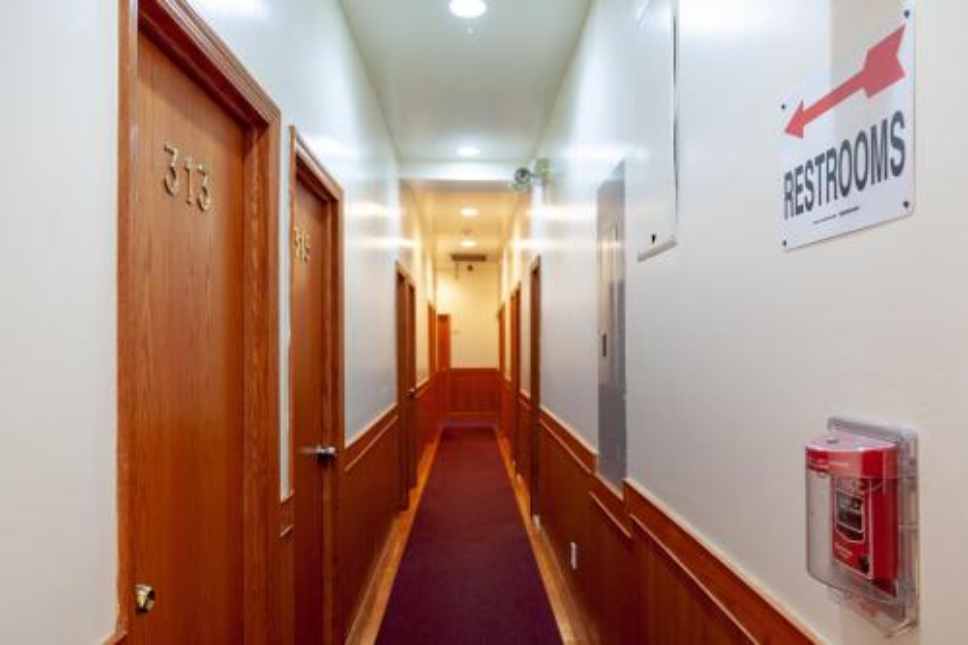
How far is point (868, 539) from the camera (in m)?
0.810
